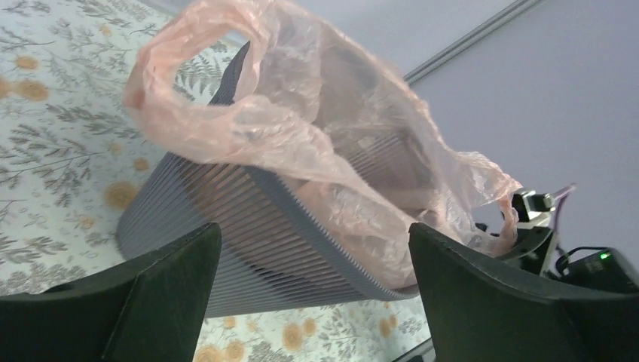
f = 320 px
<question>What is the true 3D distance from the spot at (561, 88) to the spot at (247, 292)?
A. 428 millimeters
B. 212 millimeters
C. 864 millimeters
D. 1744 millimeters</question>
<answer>C.</answer>
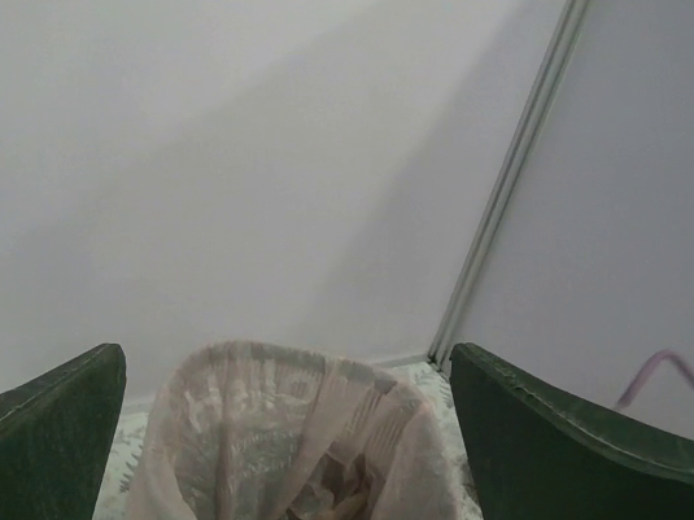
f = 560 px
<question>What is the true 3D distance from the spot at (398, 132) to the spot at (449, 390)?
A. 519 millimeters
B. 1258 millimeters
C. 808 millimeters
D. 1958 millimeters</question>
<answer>A.</answer>
